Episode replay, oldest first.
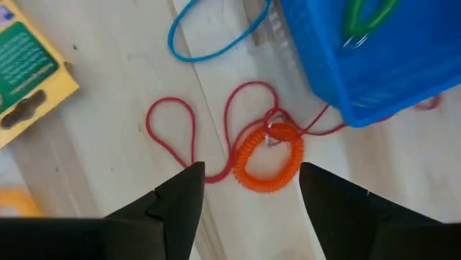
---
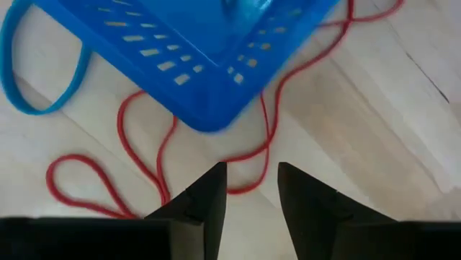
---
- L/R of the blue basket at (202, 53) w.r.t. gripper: left
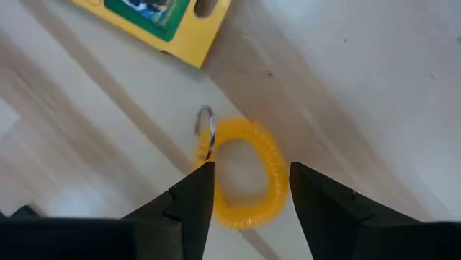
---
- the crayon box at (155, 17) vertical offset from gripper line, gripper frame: up 0.07 m
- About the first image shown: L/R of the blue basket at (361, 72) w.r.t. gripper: right
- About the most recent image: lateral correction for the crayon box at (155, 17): left
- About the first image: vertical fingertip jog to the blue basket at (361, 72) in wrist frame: up 0.04 m
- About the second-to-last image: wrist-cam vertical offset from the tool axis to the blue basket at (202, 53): up 0.05 m
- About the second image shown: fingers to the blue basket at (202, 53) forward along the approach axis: 0.03 m
